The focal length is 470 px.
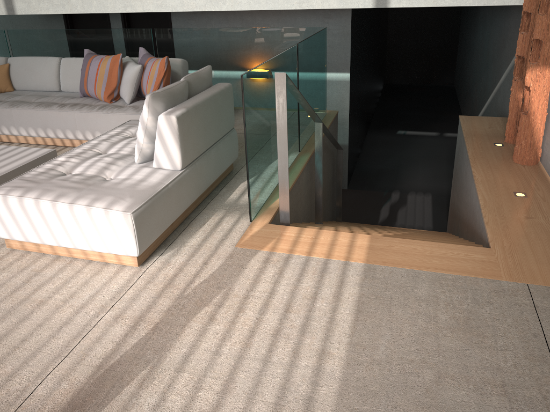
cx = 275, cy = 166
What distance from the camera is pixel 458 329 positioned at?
7.03 ft

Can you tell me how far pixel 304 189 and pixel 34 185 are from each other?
2171mm

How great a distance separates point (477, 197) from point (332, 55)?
11.6 ft

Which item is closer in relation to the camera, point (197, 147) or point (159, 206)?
point (159, 206)

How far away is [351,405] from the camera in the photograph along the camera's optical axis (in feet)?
5.85

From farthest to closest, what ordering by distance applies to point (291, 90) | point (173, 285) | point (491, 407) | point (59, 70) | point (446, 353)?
point (59, 70), point (291, 90), point (173, 285), point (446, 353), point (491, 407)

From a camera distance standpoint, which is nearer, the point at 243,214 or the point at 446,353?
the point at 446,353

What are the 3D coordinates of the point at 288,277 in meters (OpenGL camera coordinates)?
(0.07, -0.60, -2.56)

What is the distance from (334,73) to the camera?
6575 millimetres

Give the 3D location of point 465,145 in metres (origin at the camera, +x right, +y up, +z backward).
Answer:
(1.78, 0.20, -4.43)

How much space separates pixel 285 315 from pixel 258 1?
139 inches

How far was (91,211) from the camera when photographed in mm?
2570

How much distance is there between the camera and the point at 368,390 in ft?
6.04

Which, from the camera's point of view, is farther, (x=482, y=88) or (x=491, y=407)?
(x=482, y=88)

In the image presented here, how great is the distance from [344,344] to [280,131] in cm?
136

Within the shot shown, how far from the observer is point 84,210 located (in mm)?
2581

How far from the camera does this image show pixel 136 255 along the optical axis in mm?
2600

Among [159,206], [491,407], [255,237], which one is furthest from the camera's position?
[255,237]

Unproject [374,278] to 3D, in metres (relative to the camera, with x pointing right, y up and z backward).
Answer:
(0.53, -0.60, -2.52)

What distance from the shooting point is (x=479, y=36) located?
8.55m

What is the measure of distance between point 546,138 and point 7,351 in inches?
155

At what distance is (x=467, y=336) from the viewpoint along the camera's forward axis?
6.88ft

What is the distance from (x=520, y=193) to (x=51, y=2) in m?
5.28
